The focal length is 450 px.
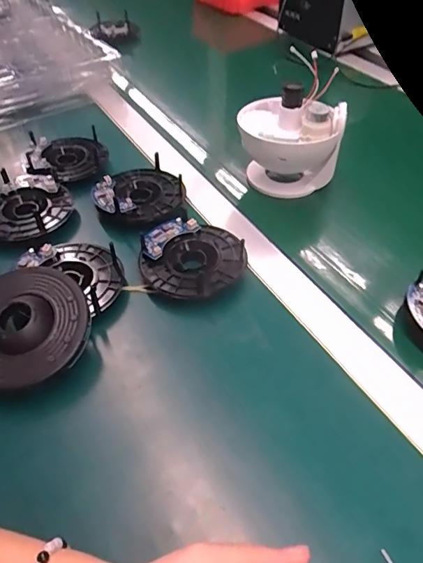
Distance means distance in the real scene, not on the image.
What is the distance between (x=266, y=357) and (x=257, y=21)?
0.99 meters

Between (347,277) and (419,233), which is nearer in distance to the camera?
(347,277)

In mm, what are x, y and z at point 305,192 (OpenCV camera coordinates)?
(114, -108, 547)

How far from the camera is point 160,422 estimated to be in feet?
1.13

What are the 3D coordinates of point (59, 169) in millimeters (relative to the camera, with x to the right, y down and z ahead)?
(-182, -135, 542)

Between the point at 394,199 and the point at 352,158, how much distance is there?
0.16 metres

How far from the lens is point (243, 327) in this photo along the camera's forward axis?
1.281 ft

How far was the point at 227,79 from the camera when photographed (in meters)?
1.31

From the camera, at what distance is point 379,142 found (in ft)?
3.13

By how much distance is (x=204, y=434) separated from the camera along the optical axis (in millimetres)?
345

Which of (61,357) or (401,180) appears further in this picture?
(401,180)

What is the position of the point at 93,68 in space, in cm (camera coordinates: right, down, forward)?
(-18.7, -33.9, 71.7)

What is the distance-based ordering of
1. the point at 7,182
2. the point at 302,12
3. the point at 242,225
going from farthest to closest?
1. the point at 302,12
2. the point at 242,225
3. the point at 7,182

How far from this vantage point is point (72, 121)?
707mm

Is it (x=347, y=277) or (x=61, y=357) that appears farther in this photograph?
(x=347, y=277)

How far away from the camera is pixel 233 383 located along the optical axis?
36.5cm

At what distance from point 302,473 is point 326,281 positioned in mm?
178

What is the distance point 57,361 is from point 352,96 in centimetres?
79.3

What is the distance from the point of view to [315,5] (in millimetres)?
864

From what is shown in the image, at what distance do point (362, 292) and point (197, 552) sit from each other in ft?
0.96

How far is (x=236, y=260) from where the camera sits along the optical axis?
434 mm

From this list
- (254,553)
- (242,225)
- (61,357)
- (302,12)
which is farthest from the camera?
(302,12)

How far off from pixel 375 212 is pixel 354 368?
0.64 m
